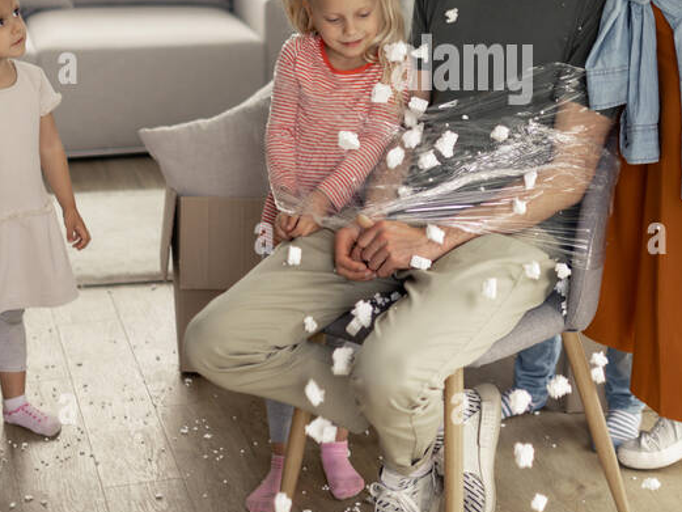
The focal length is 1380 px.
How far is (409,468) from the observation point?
2.35 meters

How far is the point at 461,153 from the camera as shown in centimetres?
226

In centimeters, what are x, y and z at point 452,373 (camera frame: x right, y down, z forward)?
(18, 19, 222)

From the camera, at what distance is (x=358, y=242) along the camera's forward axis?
7.53 feet

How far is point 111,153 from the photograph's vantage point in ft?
16.5

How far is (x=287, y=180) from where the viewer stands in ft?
8.09

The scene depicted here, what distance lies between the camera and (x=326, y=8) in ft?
7.70

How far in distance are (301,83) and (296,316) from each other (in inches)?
16.7

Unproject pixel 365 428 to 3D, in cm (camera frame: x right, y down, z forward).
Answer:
(4, 28, 232)

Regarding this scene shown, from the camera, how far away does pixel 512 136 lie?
7.34 ft

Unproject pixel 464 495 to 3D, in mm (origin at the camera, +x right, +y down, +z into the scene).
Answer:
(212, 408, 2402)

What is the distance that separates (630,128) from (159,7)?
11.1 feet

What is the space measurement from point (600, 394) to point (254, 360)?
87 centimetres

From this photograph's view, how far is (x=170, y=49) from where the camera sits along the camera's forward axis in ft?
16.1

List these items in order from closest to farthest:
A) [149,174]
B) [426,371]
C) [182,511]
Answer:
1. [426,371]
2. [182,511]
3. [149,174]

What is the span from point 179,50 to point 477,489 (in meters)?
2.85

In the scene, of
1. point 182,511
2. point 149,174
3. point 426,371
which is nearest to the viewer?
point 426,371

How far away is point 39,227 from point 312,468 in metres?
0.70

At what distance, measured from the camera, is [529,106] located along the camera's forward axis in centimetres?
224

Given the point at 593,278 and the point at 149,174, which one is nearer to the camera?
the point at 593,278

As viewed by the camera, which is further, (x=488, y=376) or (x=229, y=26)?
(x=229, y=26)

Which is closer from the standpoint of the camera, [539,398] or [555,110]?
[555,110]

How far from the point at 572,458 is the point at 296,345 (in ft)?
2.40
